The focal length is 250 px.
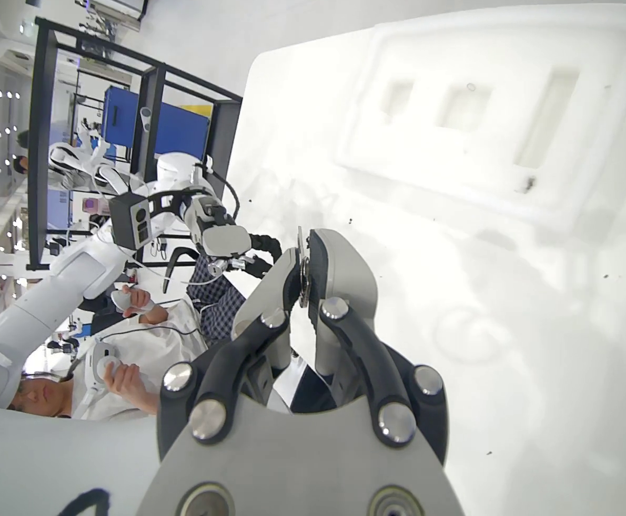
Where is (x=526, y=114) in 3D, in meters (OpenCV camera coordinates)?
(0.216, -0.145, 0.234)

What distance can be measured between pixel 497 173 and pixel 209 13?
10.228ft

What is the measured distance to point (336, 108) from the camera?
0.430 m

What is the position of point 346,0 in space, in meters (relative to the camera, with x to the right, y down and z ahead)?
(0.162, -1.239, 1.092)

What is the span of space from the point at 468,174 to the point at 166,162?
44.6 cm

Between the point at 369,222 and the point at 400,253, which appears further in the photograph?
the point at 369,222

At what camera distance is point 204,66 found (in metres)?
2.141

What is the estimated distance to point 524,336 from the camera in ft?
0.877

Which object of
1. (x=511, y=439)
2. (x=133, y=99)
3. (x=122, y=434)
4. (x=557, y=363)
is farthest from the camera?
(x=133, y=99)

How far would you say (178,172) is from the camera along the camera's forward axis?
0.402m

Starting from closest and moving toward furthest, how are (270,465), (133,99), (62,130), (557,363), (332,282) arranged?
(270,465) < (332,282) < (557,363) < (133,99) < (62,130)

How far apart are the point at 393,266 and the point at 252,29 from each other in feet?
6.931

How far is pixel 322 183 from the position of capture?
0.466m

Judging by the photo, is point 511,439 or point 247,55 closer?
point 511,439

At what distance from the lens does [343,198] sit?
435mm

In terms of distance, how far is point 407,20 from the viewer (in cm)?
30.4

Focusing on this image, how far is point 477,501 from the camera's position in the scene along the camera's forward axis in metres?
0.294

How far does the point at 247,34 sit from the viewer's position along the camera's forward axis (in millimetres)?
1669

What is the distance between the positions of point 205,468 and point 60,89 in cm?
571.6

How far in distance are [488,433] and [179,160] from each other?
58.8 cm

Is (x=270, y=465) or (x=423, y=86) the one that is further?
(x=423, y=86)

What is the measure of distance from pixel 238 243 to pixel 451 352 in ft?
1.006

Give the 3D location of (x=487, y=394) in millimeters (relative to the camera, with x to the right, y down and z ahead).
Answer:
(206, 163, 292)
